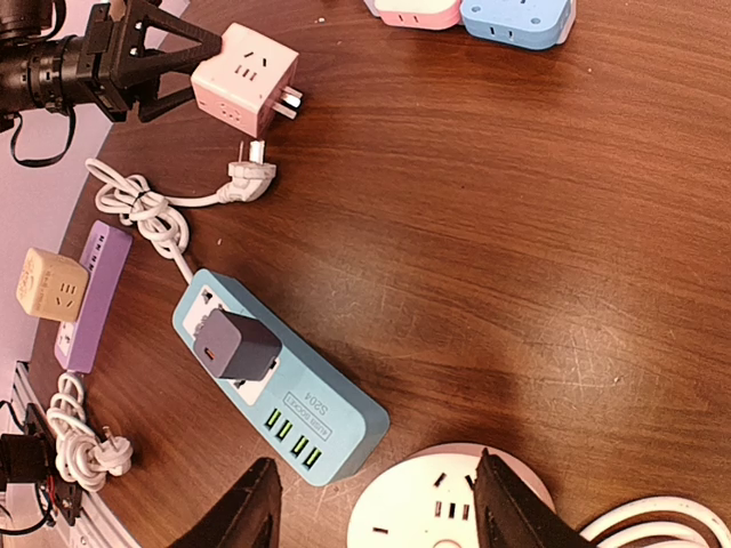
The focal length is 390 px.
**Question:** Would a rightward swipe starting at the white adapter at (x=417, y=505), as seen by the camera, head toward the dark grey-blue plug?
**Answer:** no

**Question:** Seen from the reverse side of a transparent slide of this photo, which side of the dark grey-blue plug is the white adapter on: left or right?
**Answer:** left

